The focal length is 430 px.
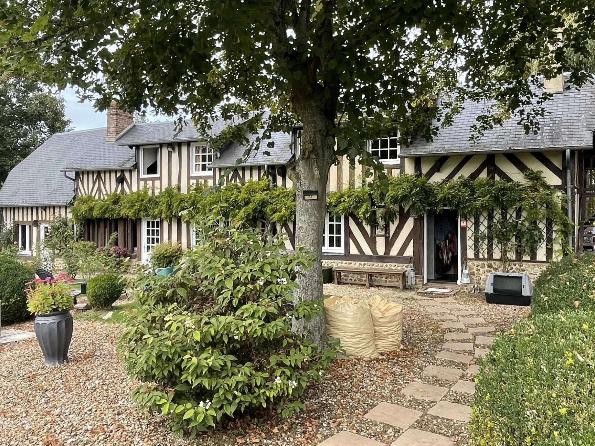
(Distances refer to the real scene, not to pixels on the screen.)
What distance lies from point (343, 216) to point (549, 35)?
7006mm

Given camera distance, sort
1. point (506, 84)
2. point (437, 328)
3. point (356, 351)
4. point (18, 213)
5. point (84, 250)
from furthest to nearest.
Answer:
point (18, 213)
point (84, 250)
point (506, 84)
point (437, 328)
point (356, 351)

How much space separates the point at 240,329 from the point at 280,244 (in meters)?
0.91

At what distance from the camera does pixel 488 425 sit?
208cm

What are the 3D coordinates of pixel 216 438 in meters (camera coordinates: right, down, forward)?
(-0.60, 1.59, 3.21)

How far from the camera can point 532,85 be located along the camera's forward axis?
32.1 feet

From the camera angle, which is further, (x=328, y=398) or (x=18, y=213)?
(x=18, y=213)

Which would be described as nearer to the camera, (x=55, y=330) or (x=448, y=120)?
(x=55, y=330)

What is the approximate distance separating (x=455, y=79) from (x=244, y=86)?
3712 mm

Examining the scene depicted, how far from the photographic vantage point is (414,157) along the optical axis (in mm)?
10527

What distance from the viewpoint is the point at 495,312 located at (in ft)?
25.1

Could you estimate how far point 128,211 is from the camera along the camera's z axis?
15.0 metres

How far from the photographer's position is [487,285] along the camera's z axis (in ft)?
28.4

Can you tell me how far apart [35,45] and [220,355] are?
3.47 metres

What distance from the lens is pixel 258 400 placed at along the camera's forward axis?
3162 mm

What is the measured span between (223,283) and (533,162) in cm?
858

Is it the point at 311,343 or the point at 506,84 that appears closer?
the point at 311,343

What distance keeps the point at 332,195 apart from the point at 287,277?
27.0ft

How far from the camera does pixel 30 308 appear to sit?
504 cm

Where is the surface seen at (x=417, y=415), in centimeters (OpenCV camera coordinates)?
(101, 161, 357)

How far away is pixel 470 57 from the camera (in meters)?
6.28

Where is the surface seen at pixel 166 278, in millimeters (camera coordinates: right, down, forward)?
(-1055, 446, 3477)

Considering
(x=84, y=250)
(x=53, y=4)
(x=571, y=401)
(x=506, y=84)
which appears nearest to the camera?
(x=571, y=401)
